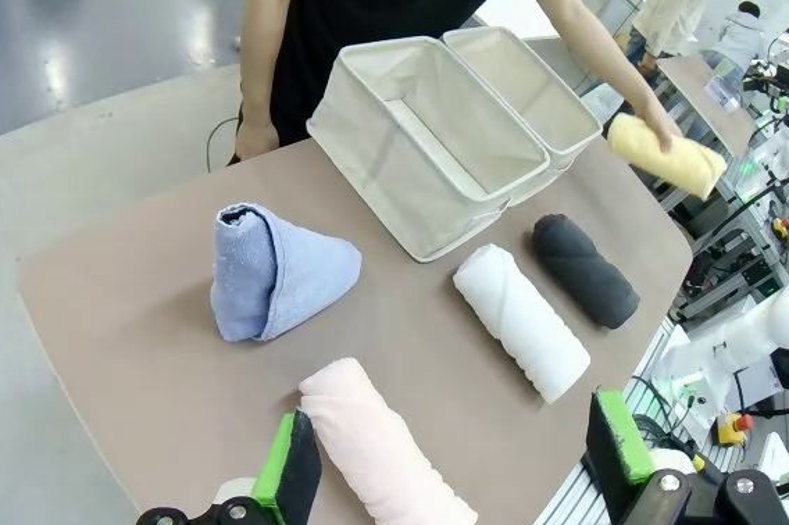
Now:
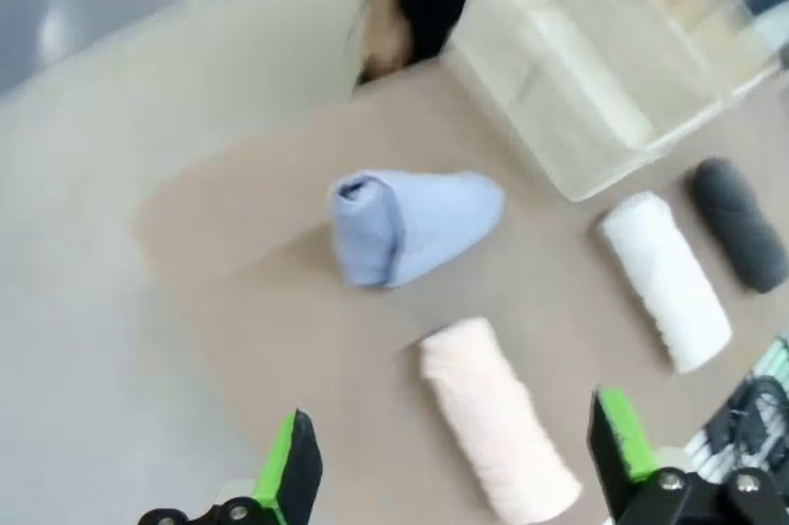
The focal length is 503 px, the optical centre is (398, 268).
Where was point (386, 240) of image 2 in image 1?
[264, 276]
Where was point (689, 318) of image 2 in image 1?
[548, 348]
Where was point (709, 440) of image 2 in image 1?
[592, 478]
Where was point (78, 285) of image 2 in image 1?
out of view
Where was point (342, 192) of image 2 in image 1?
[224, 219]
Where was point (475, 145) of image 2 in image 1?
[333, 216]
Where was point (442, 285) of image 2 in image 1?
[312, 338]
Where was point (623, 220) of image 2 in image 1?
[472, 268]
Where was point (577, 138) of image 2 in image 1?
[424, 198]
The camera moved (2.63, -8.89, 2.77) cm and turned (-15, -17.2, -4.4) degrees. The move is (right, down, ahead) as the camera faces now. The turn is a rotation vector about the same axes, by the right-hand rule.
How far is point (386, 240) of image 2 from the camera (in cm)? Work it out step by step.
In image 1: (264, 276)
Lens distortion: small
Corrected for the turn = (264, 276) rotated by (15, 17.2, 4.4) degrees = (422, 138)
Disparity in y = 138 − 240 = -102 px
Pixels from centre = 138 − 268 = -130 px
Depth = (focal length × move down − pixels from centre × move ahead) ÷ disparity = (503 × (-8.89) − (-130) × 2.77) ÷ (-102) = (-4471.67 − (-360.1)) ÷ (-102) = -4111.57 ÷ (-102) = 40.3 cm
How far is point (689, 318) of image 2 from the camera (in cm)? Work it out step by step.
In image 1: (548, 348)
Lens distortion: too large to triangulate
Estimated depth ≈ 51.8 cm
